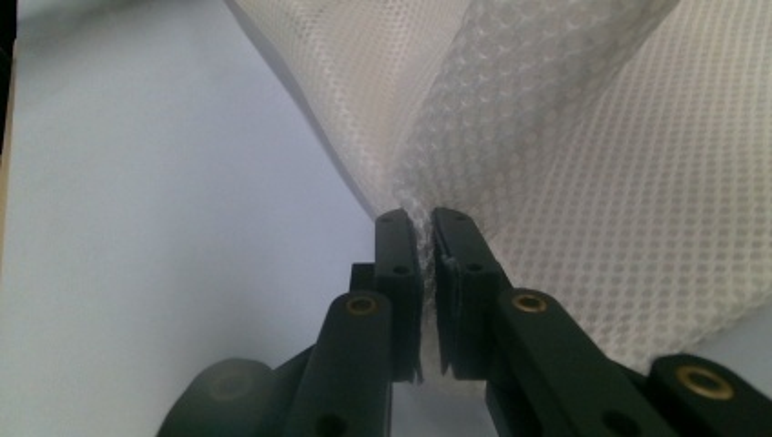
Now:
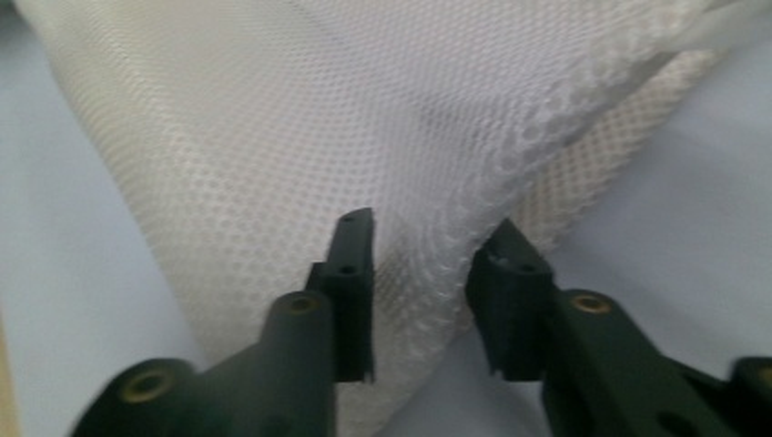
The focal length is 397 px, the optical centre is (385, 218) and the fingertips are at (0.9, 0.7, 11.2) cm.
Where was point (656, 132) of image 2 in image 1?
[760, 313]
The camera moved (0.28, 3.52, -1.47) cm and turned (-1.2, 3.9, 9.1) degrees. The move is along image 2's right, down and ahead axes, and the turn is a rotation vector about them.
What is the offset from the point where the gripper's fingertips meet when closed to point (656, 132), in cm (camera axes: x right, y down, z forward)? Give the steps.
Match in image 1: (760, 313)
Lens distortion: small
Without the rotation = (760, 313) rotated by (1.2, -3.9, -9.1) degrees = (720, 244)
Shift in y = 244 - 132 = 112 px
Pixels from centre = 244 - 218 = 26 px
Depth = (focal length · move down - pixels from centre · move ahead) / shift = (397 · 3.52 - 26 · (-1.47)) / 112 = (1397.44 - (-38.22)) / 112 = 1435.66 / 112 = 12.8 cm
Right of the camera = (x - centre x) · depth / focal length = (656 - 385) · 12.8 / 397 = 8.7 cm
Down from the camera = (y - centre y) · depth / focal length = (132 - 218) · 12.8 / 397 = -2.8 cm
From the fingertips = (right, down, depth) - fingertips = (8.7, -2.8, 12.8) - (0.9, 0.7, 11.2) = (7.8, -3.5, 1.6) cm
If I closed now, would that point be between the fingertips? no
